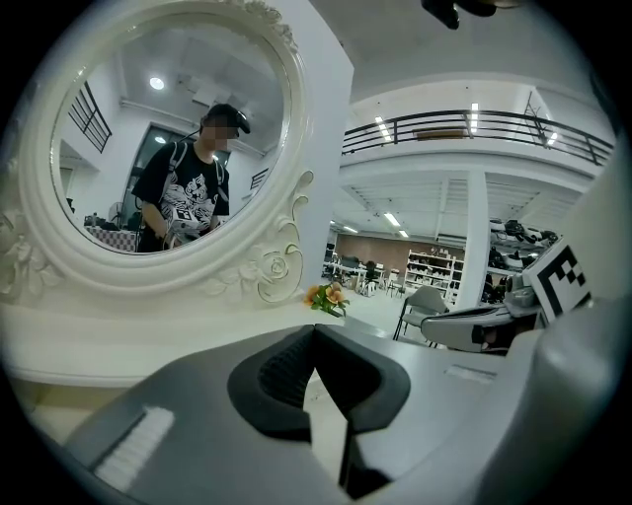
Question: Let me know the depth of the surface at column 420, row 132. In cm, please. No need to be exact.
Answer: 195

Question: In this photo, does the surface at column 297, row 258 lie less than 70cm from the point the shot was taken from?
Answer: yes

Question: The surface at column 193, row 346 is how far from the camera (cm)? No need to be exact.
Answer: 14

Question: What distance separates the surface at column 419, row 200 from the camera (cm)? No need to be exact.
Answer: 303

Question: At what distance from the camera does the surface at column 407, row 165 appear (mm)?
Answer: 1911

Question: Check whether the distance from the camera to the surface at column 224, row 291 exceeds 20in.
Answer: no

